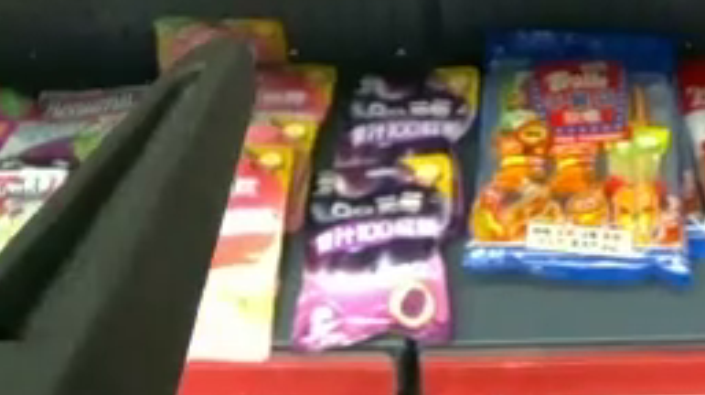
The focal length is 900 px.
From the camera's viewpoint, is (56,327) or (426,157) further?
(426,157)

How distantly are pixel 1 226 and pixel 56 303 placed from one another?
68.6cm

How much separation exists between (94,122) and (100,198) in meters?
0.744

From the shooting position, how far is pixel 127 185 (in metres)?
0.102

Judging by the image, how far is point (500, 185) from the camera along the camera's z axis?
2.196 feet

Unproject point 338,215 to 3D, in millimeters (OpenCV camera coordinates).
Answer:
(-7, 13, 707)

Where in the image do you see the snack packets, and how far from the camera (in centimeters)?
[569, 149], 67.6 centimeters

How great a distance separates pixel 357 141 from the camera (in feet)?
2.451

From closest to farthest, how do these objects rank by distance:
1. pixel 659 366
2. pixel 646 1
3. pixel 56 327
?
pixel 56 327 < pixel 659 366 < pixel 646 1

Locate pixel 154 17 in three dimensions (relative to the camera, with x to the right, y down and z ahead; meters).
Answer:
(-0.166, -0.157, 0.825)

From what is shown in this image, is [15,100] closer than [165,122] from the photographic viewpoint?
No

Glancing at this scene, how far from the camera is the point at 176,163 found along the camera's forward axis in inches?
4.13

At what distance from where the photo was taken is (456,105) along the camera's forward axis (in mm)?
742

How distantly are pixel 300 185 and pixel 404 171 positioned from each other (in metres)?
0.081

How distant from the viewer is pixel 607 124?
0.683 m

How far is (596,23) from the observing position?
2.458 ft

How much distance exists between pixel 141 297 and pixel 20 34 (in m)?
0.825

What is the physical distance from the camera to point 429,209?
2.266 ft
